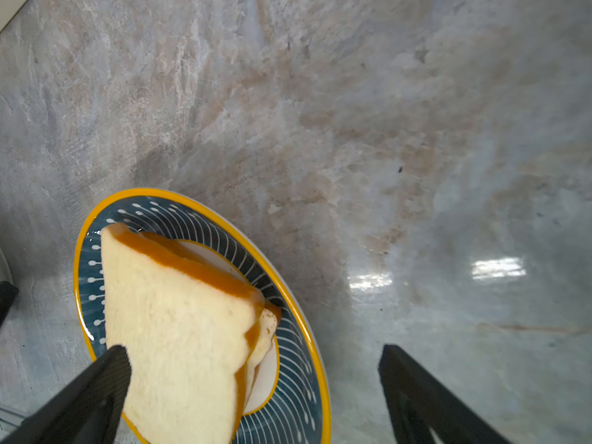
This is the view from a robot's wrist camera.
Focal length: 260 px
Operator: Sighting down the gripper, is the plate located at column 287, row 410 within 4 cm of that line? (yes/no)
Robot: no
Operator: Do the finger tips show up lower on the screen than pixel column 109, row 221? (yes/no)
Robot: Yes.
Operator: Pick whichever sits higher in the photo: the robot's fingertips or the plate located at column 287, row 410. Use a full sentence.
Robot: The robot's fingertips are higher in the photo.
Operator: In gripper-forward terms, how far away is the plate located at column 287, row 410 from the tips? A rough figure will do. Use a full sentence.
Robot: Along the tool axis, the plate located at column 287, row 410 sits beyond the tool tip by 4 cm.
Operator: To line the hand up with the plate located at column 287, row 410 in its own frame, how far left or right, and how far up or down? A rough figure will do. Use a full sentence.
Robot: Aligning the claw with the plate located at column 287, row 410 in the gripper frame takes 2 cm right and 10 cm down.
